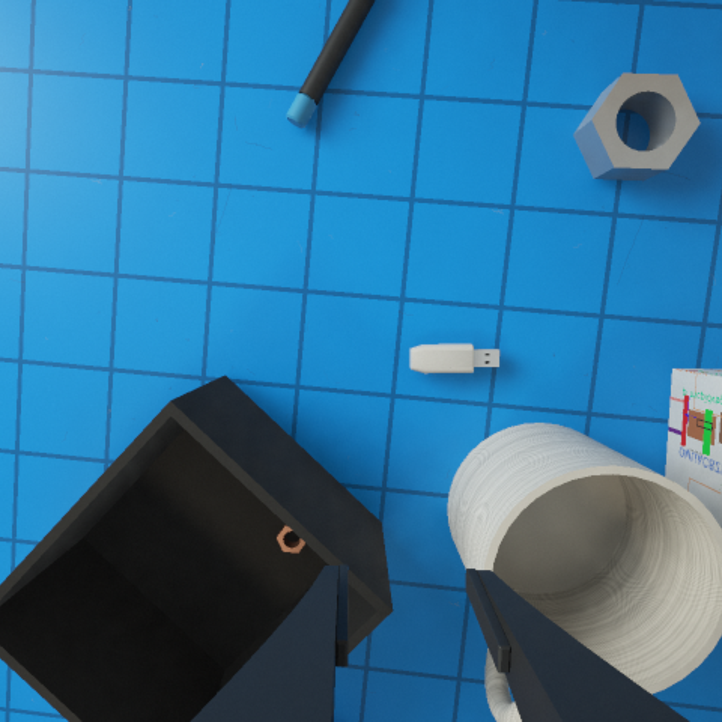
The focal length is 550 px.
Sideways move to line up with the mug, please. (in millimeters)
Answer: right: 104 mm
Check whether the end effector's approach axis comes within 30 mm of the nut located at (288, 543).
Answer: no
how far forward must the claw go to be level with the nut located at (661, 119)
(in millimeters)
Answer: 132 mm
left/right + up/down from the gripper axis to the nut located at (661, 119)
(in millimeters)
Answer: right: 121 mm / up: 143 mm
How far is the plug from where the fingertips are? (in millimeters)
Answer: 137 mm
